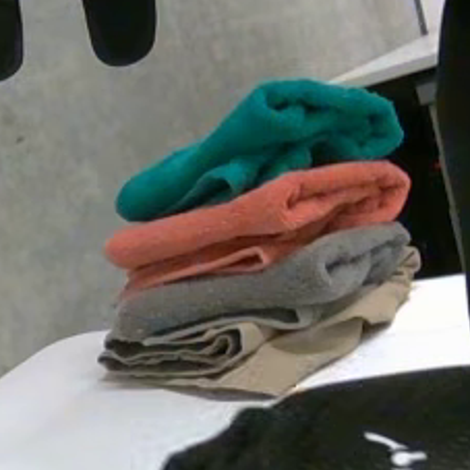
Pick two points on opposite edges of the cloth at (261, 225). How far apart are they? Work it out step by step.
Actual span ~ 24.1 cm
Opposite edges: (128, 269), (406, 178)
Span in pixels = sqrt((406 - 128)**2 + (269 - 178)**2) = 293 px
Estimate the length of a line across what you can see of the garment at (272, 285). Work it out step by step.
Actual span ~ 25.1 cm
Opposite edges: (112, 334), (405, 245)
Span in pixels = sqrt((405 - 112)**2 + (334 - 245)**2) = 306 px
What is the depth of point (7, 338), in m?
0.948
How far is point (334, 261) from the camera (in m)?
0.598
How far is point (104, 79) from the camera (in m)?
1.156
